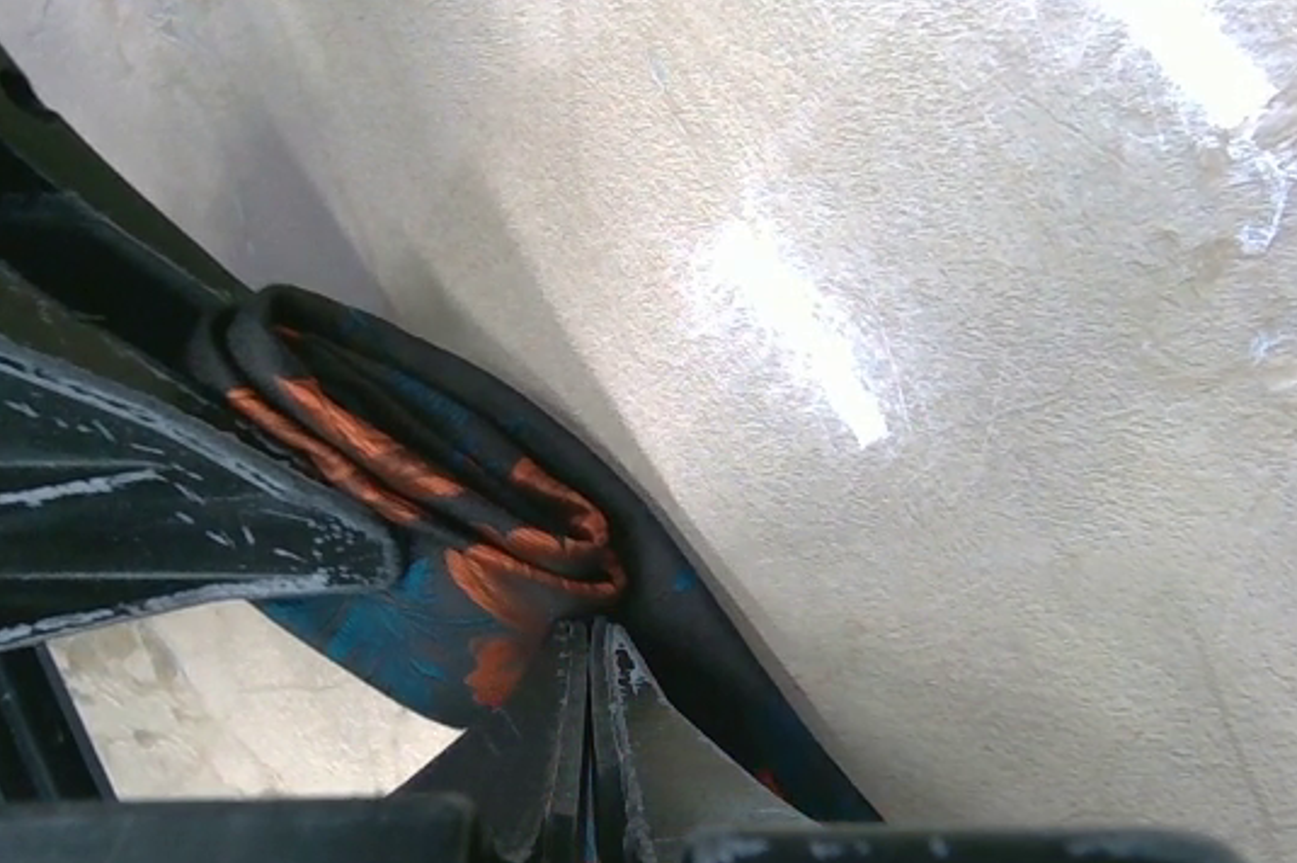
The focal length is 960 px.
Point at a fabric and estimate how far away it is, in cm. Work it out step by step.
Position in the image: (522, 534)
Edges: (201, 382), (874, 815)
Apparent size = √((874 - 201)² + (815 - 382)²) = 800 px
Physical size ≈ 11.4 cm
Depth = focal length × physical size / apparent size = 960 × 11.4 / 800 = 13.7 cm
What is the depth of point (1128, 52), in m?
0.108
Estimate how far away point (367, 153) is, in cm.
18.1
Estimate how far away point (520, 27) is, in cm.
15.7
